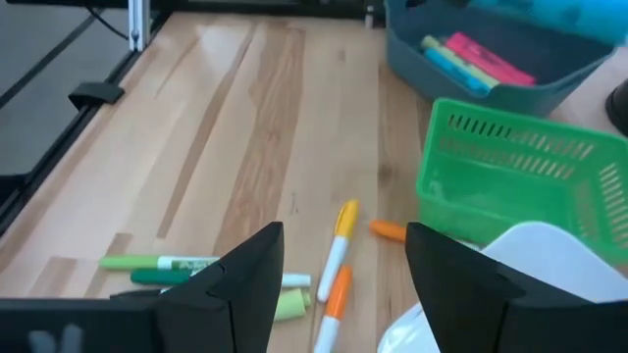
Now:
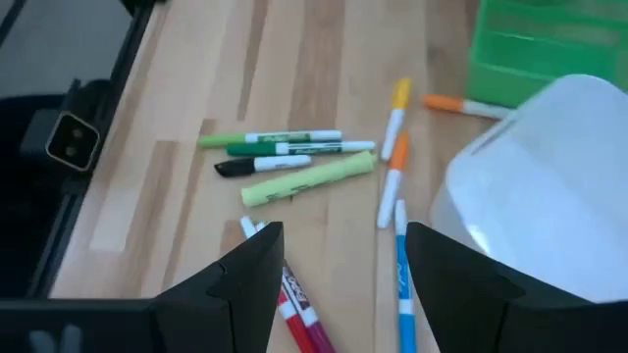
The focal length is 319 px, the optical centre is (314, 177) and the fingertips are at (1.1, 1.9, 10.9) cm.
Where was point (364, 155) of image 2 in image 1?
[294, 295]
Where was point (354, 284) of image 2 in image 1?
out of view
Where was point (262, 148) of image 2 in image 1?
[175, 277]
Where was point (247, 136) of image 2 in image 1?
[161, 260]
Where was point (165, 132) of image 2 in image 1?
[65, 249]
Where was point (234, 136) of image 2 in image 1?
[146, 258]
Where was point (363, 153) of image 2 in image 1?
[293, 292]
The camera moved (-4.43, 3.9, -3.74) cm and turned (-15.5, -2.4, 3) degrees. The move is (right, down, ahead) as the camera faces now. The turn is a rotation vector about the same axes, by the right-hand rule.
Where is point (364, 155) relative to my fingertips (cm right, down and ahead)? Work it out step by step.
Match in image 1: (294, 295)
Lens distortion: small
Without the rotation = (294, 295) rotated by (15.5, 2.4, -3) degrees = (312, 204)
Parallax in x = 312 - 364 = -52 px
Pixels from centre = 312 - 314 = -2 px
Depth = (focal length * move right - pixels from centre * move ahead) / parallax = (319 * (-4.43) - (-2) * (-3.74)) / (-52) = (-1413.17 - 7.48) / (-52) = -1420.65 / (-52) = 27.3 cm
Right of the camera = (x - centre x) * depth / focal length = (364 - 314) * 27.3 / 319 = 4.3 cm
Down from the camera = (y - centre y) * depth / focal length = (155 - 177) * 27.3 / 319 = -1.9 cm
Offset = (right, down, depth) - fingertips = (4.3, -1.9, 27.3) - (1.1, 1.9, 10.9) = (3.2, -3.8, 16.4) cm
Is that point where the fingertips would close? no
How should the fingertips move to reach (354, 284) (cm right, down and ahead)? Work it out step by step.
Match in image 1: out of view, so can't triangulate
Depth ~ 25.0 cm
Right of the camera = (x - centre x) * depth / focal length = (354 - 314) * 25.0 / 319 = 3.1 cm
Down from the camera = (y - centre y) * depth / focal length = (284 - 177) * 25.0 / 319 = 8.4 cm
Offset = (right, down, depth) - fingertips = (3.1, 8.4, 25.0) - (1.1, 1.9, 10.9) = (2.0, 6.5, 14.1) cm
Is that point where the fingertips would close? no
